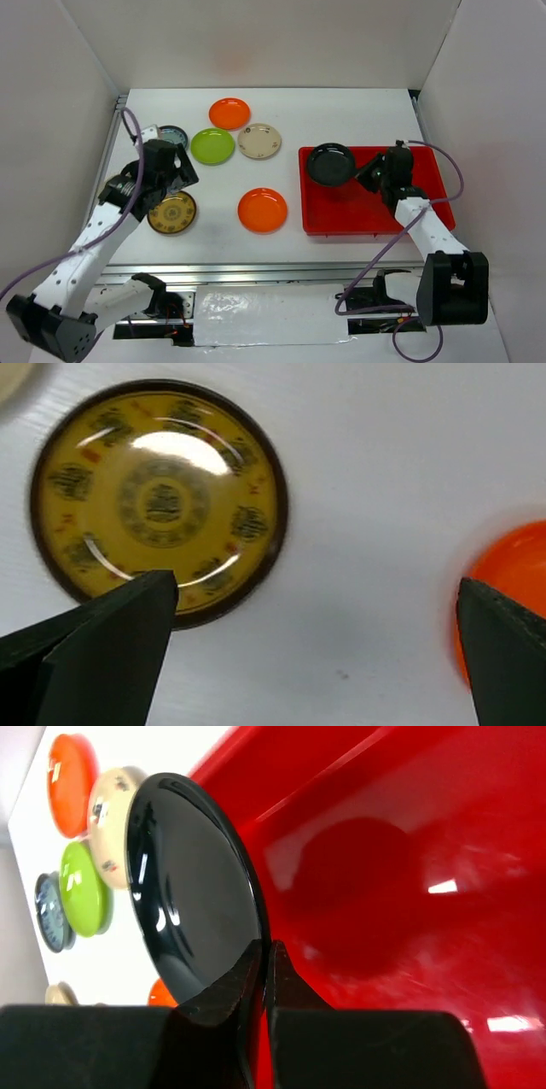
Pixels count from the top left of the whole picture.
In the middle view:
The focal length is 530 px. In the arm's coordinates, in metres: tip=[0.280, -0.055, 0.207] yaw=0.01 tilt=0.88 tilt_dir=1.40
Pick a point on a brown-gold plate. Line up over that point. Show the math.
Brown-gold plate: at (159, 503)
Going straight down, the gripper lands at: (260, 546)
Offset right in the picture ≈ -0.062 m
Offset up in the picture ≈ 0.026 m
Picture right, in the arm's axes = (cos(yaw), sin(yaw)) = (cos(0.01), sin(0.01)) = (1.000, 0.010)
Picture up, in the arm's axes = (-sin(yaw), cos(yaw)) = (-0.010, 1.000)
Move = offset right × picture right + offset up × picture up = -0.062 × (1.000, 0.010) + 0.026 × (-0.010, 1.000) = (-0.062, 0.025) m
Goal = tip + move = (0.280, -0.055) + (-0.062, 0.025) = (0.218, -0.030) m
Length of the move = √((-0.062)² + 0.025²) = 0.067 m
Lined up before moving (within 0.02 m)? 0.067 ≥ 0.02, so no
